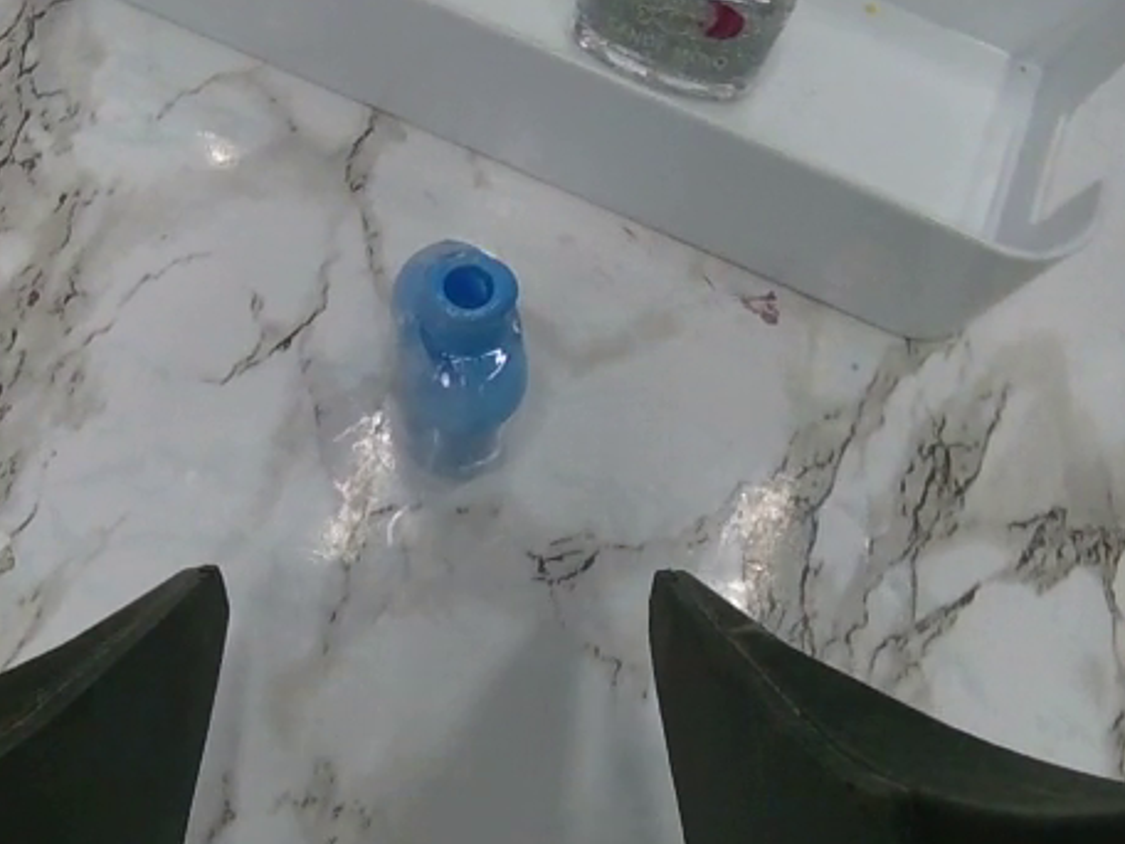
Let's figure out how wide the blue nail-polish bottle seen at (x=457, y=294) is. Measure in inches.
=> About 0.8 inches across.
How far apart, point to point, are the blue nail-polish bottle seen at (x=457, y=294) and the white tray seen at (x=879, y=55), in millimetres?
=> About 137 millimetres.
